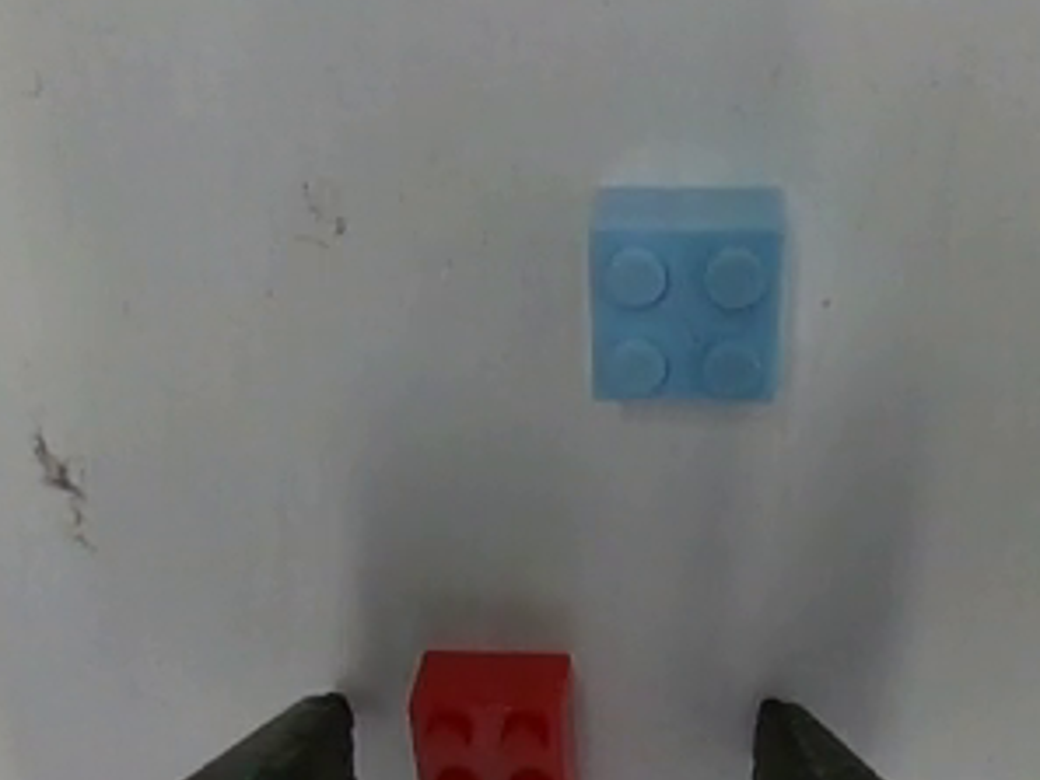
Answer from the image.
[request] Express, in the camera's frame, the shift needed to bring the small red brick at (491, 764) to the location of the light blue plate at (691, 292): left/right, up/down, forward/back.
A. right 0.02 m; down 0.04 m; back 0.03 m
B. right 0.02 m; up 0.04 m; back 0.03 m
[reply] B
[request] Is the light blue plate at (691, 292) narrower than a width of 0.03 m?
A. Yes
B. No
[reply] A
